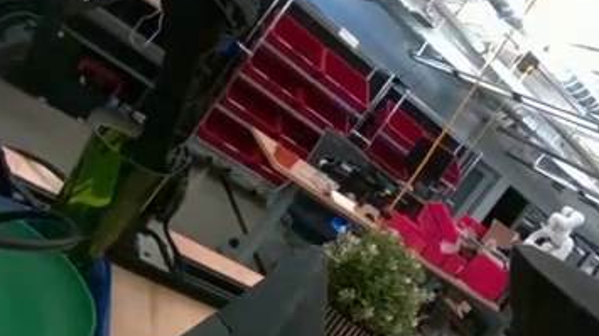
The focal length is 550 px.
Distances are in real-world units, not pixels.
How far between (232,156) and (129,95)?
0.99 metres

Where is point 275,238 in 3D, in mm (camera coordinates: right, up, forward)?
(-127, -419, 3269)

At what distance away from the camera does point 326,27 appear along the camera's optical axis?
4.70m

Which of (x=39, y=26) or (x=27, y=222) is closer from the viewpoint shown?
(x=39, y=26)

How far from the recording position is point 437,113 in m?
5.35

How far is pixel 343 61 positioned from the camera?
15.708 ft

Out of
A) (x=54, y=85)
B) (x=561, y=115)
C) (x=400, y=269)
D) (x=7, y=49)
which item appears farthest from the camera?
(x=561, y=115)

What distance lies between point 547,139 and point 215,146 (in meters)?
3.32

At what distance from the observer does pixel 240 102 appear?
458.9 cm

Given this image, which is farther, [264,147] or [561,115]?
[561,115]

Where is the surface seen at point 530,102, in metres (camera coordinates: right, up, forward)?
(2.334, 0.665, 5.275)

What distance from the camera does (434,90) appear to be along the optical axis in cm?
537.7

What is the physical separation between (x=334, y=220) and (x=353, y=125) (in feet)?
5.82

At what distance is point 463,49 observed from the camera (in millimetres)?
5248

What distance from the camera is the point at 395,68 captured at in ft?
17.21

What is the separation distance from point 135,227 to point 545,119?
539.9 centimetres

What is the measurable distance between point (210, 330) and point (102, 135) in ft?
1.83

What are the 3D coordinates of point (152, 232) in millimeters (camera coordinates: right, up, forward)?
(-182, -81, 716)

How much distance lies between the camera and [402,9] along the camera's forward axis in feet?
16.80

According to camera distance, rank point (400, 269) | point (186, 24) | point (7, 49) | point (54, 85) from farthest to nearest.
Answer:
point (54, 85)
point (400, 269)
point (186, 24)
point (7, 49)

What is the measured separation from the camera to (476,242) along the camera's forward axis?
10.741ft

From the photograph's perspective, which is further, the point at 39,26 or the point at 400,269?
the point at 400,269

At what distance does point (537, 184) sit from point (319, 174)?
3.36m
